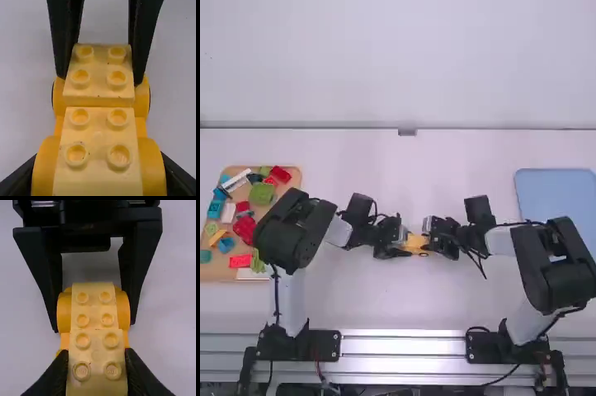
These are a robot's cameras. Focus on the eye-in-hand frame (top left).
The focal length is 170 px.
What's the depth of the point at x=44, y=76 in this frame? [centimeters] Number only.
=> 14.4
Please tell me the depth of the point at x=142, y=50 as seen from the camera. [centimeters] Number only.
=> 7.8
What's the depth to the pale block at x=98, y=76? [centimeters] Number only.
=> 7.8
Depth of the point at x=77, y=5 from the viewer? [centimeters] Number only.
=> 10.1
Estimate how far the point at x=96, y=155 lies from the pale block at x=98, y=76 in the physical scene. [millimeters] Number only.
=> 35
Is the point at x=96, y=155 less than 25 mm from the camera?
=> no
